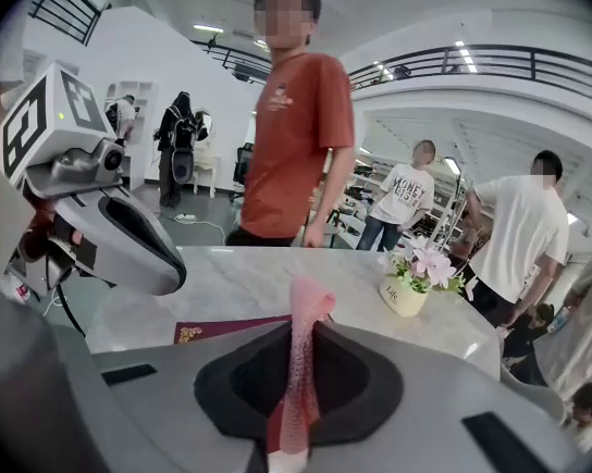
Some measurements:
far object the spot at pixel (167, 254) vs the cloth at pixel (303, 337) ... spot at pixel (167, 254)
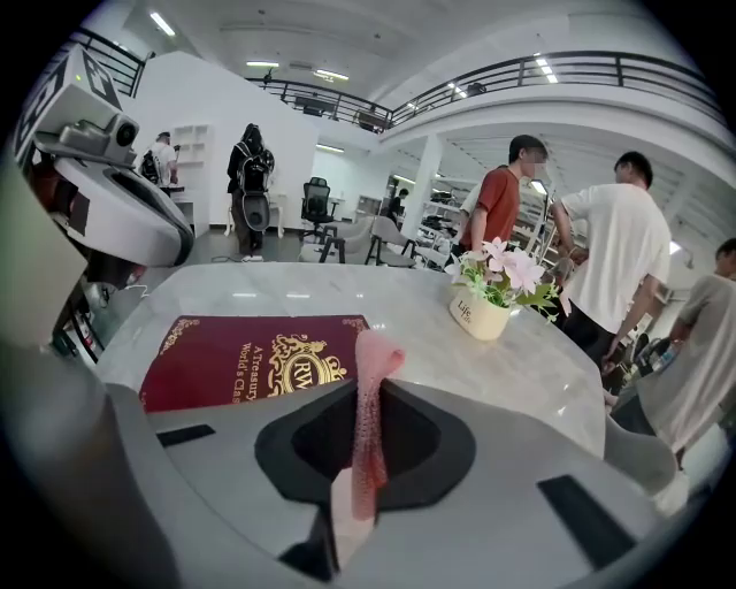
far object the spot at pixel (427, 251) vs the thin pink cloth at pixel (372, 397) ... spot at pixel (427, 251)
